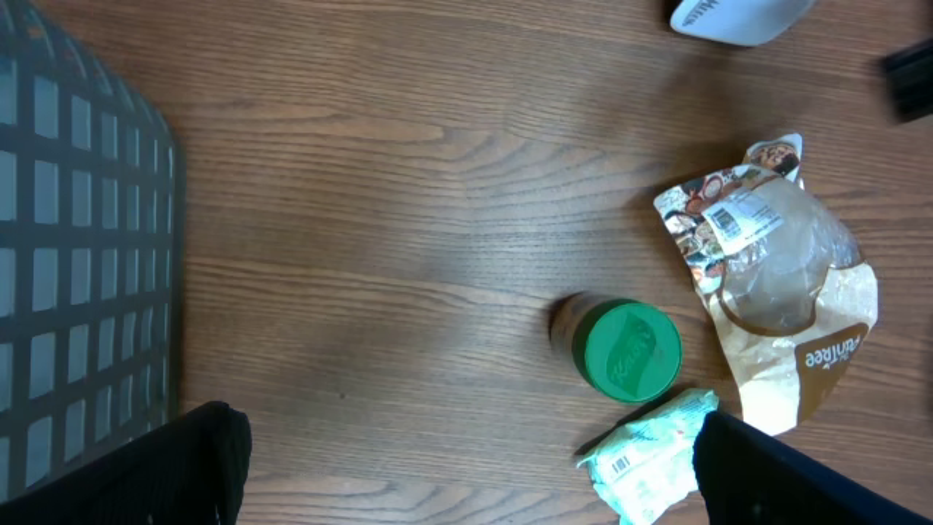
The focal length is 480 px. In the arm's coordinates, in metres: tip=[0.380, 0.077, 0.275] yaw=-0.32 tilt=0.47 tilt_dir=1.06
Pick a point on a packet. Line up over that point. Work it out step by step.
Packet: pixel (785, 283)
Spot straight below the gripper: (433, 307)
Offset right in the picture ~ 0.267 m
Offset up in the picture ~ 0.022 m
Picture right, in the arm's axes = (cos(yaw), sin(yaw)) = (cos(-0.32), sin(-0.32)) = (0.949, -0.315)
Picture up, in the arm's axes = (-sin(yaw), cos(yaw)) = (0.315, 0.949)
Move = offset right * picture right + offset up * picture up = 0.267 * (0.949, -0.315) + 0.022 * (0.315, 0.949) = (0.260, -0.063) m
Target = tip + move = (0.380, 0.077) + (0.260, -0.063) = (0.640, 0.014) m
Length of the move = sqrt(0.260**2 + (-0.063)**2) = 0.268 m
Lined up to begin with (within 0.02 m)? 0.268 >= 0.02, so no
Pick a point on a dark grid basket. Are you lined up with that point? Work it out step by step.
Dark grid basket: pixel (92, 166)
Spot straight below the gripper: (433, 307)
Offset right in the picture ~ -0.164 m
Offset up in the picture ~ 0.079 m
Picture right, in the arm's axes = (cos(yaw), sin(yaw)) = (cos(-0.32), sin(-0.32)) = (0.949, -0.315)
Picture up, in the arm's axes = (-sin(yaw), cos(yaw)) = (0.315, 0.949)
Move = offset right * picture right + offset up * picture up = -0.164 * (0.949, -0.315) + 0.079 * (0.315, 0.949) = (-0.131, 0.127) m
Target = tip + move = (0.380, 0.077) + (-0.131, 0.127) = (0.249, 0.204) m
Length of the move = sqrt((-0.131)**2 + 0.127**2) = 0.182 m
Lined up (within 0.02 m)? 0.182 >= 0.02, so no
